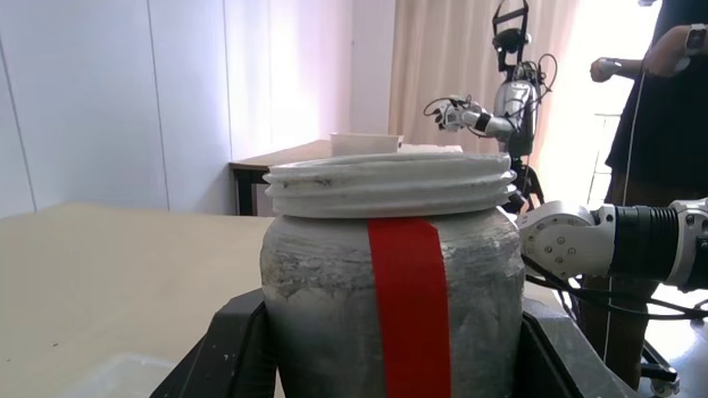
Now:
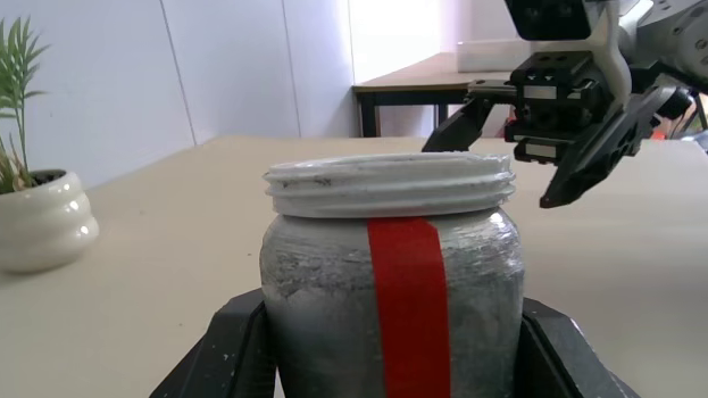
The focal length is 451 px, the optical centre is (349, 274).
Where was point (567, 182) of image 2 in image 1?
hidden
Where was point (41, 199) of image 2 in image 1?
out of view
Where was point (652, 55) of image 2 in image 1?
hidden
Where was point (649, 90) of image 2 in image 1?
hidden
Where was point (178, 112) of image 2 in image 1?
[16, 172]
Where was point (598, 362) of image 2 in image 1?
on the gripper
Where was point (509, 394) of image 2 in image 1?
on the gripper
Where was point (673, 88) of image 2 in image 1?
hidden
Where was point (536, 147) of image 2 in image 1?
hidden
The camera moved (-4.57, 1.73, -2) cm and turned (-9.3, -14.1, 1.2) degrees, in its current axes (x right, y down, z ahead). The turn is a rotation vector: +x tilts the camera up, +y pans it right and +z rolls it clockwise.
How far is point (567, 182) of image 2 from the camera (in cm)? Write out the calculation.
In image 1: hidden, so can't triangulate
Estimated depth ≈ 21.8 cm
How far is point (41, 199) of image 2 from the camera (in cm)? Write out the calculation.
In image 1: out of view, so can't triangulate
Estimated depth ≈ 42.1 cm
